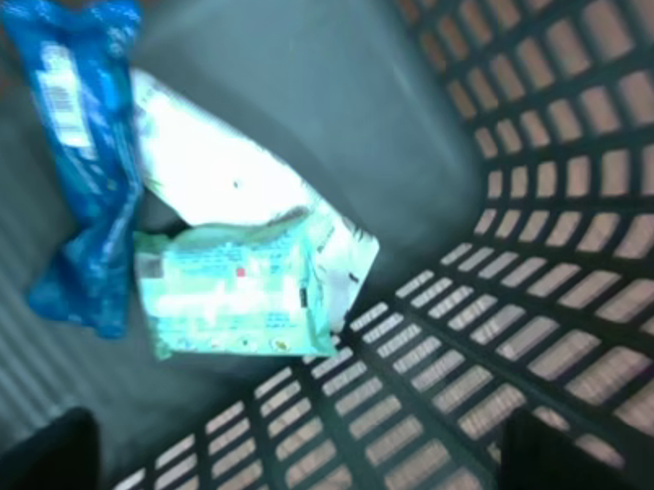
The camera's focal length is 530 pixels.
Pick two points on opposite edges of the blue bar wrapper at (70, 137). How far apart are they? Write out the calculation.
True size: about 16.9 cm
Endpoints: (69, 10), (72, 320)
Apparent size = sqrt((72 - 69)^2 + (320 - 10)^2) = 310 px
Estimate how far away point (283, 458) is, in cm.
25.1
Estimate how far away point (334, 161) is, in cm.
34.9
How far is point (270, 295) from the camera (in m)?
0.283
